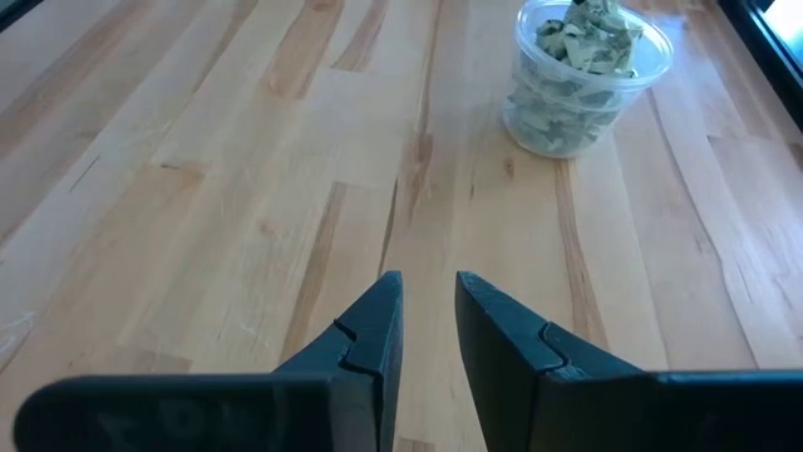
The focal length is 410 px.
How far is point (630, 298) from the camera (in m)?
0.26
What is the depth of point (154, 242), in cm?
24.8
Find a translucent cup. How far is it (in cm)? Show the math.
Pixel: (567, 102)
Endpoints: (514, 71), (642, 91)
Size in the image = √((642 − 514)² + (91 − 71)²) = 130 px
True size ≈ 8.4 cm
Distance from the camera = focal length × true size / size in the image = 410 × 8.4 / 130 = 26.5 cm
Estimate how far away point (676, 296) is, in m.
0.26
